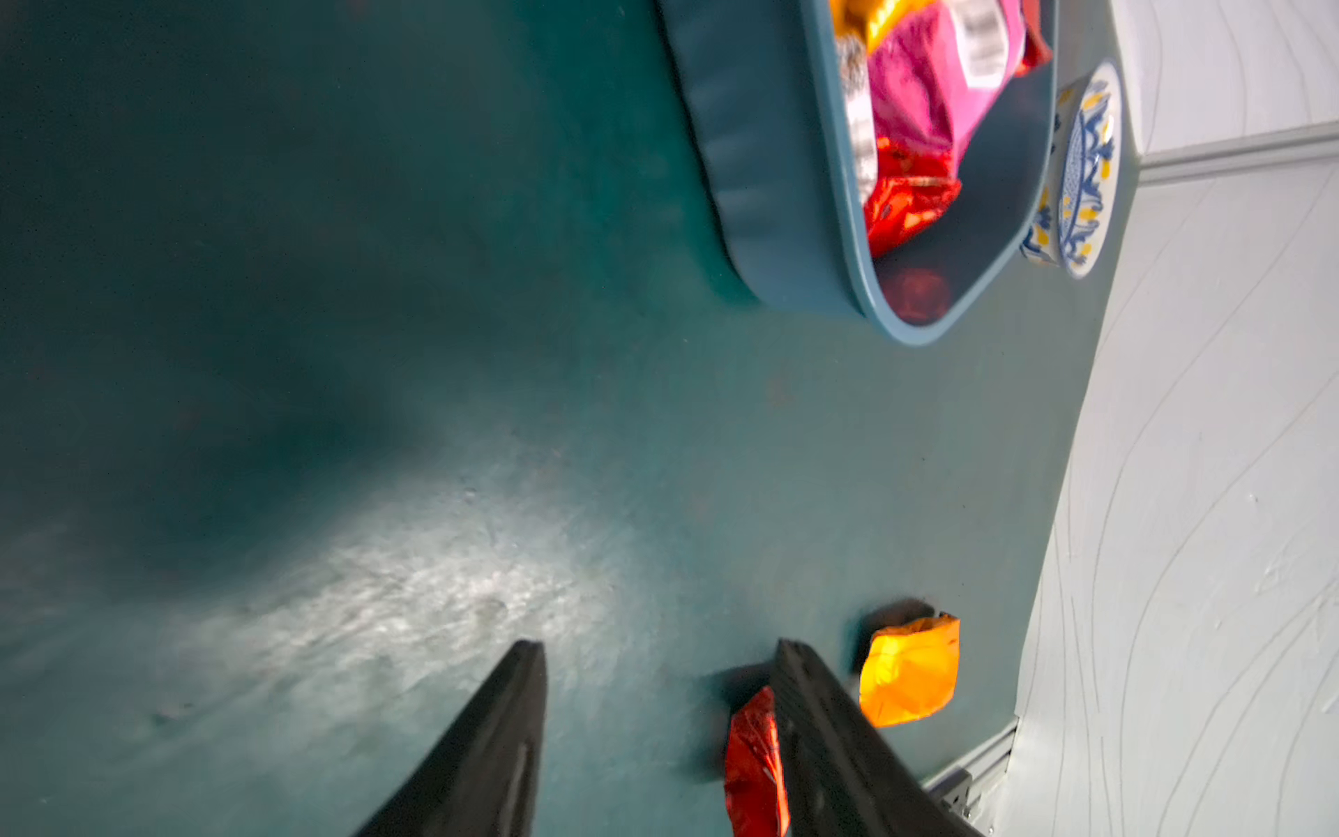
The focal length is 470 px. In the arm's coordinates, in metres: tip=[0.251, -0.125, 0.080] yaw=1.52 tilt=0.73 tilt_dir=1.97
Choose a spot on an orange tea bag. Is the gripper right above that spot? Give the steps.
Orange tea bag: at (909, 671)
Spot straight below the gripper: (526, 545)
Offset right in the image ≈ 0.258 m
Offset up in the image ≈ -0.158 m
Image right, in the arm's axes = (cos(yaw), sin(yaw)) = (cos(1.52), sin(1.52)) = (0.051, 0.999)
Image up, in the arm's axes = (-sin(yaw), cos(yaw)) = (-0.999, 0.051)
Move = offset right * image right + offset up * image up = 0.258 * (0.051, 0.999) + (-0.158) * (-0.999, 0.051) = (0.171, 0.250) m
New position = tip + move = (0.251, -0.125) + (0.171, 0.250) = (0.422, 0.125) m
Length of the move = sqrt(0.171^2 + 0.250^2) = 0.303 m
Lined up (within 0.02 m)? 0.303 >= 0.02, so no
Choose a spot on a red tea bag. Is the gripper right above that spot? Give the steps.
Red tea bag: at (754, 767)
Spot straight below the gripper: (526, 545)
Offset right in the image ≈ 0.096 m
Offset up in the image ≈ -0.126 m
Image right, in the arm's axes = (cos(yaw), sin(yaw)) = (cos(1.52), sin(1.52)) = (0.051, 0.999)
Image up, in the arm's axes = (-sin(yaw), cos(yaw)) = (-0.999, 0.051)
Move = offset right * image right + offset up * image up = 0.096 * (0.051, 0.999) + (-0.126) * (-0.999, 0.051) = (0.131, 0.089) m
New position = tip + move = (0.251, -0.125) + (0.131, 0.089) = (0.382, -0.036) m
Length of the move = sqrt(0.131^2 + 0.089^2) = 0.158 m
Lined up (within 0.02 m)? 0.158 >= 0.02, so no
